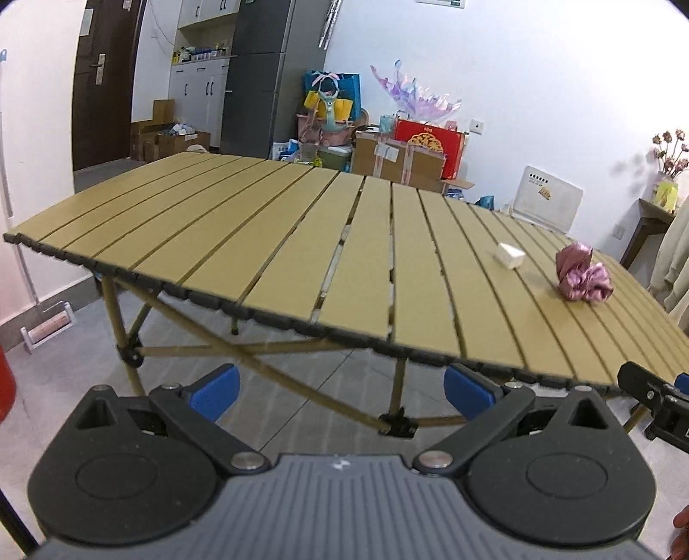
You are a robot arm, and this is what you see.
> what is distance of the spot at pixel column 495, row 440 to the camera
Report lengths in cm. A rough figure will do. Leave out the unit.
7
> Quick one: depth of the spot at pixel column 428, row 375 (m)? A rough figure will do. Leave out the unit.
0.90
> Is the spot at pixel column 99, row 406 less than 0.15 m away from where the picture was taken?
yes
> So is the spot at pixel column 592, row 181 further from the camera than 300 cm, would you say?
no
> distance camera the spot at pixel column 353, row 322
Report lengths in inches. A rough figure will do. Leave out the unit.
10
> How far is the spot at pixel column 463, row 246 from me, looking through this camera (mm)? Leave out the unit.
435
